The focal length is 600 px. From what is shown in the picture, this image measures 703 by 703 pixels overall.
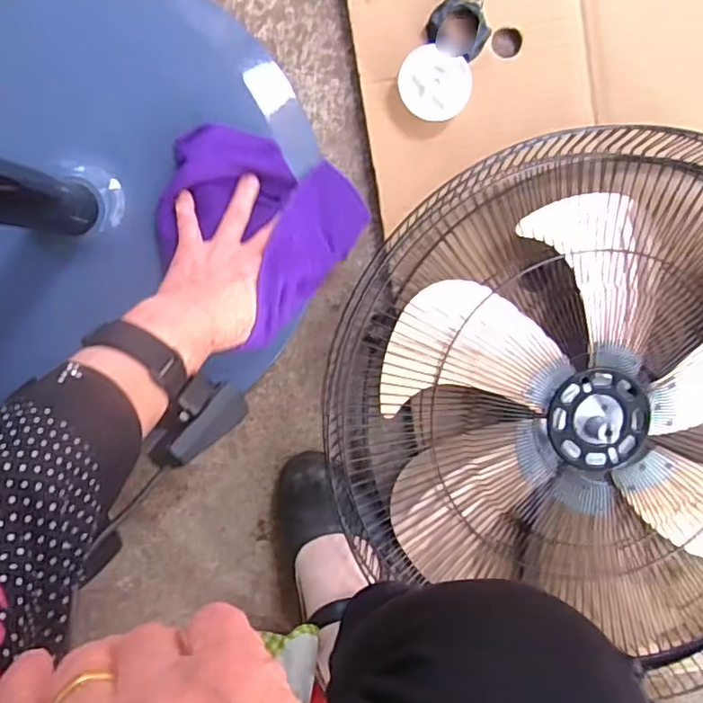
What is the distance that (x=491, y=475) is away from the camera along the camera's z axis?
562 millimetres

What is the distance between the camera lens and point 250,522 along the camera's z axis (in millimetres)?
603

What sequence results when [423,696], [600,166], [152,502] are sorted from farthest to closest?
[152,502]
[600,166]
[423,696]

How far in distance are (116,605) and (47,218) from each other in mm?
383

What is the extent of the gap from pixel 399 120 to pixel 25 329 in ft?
1.268

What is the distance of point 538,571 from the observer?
574 millimetres

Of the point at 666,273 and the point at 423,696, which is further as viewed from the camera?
the point at 666,273

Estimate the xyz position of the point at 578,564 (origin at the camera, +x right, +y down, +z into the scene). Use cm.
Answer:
(21.5, 20.2, 56.9)

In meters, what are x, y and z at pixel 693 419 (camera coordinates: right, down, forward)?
(0.324, 0.064, 0.569)

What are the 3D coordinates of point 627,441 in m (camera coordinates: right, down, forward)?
(0.254, 0.083, 0.554)

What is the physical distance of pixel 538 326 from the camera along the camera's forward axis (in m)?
0.549

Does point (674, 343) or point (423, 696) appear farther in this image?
point (674, 343)

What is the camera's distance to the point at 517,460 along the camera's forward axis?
1.832ft

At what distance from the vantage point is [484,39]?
1.756 ft

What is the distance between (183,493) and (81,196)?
29.2 cm

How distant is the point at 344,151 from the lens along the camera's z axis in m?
0.565

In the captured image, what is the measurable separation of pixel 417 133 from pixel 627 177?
19.1cm

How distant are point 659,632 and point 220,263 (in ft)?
1.751

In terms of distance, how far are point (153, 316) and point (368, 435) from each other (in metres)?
0.270

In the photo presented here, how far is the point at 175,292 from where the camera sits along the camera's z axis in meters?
0.437

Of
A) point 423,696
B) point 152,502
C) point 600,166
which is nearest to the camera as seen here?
point 423,696

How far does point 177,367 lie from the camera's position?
388mm
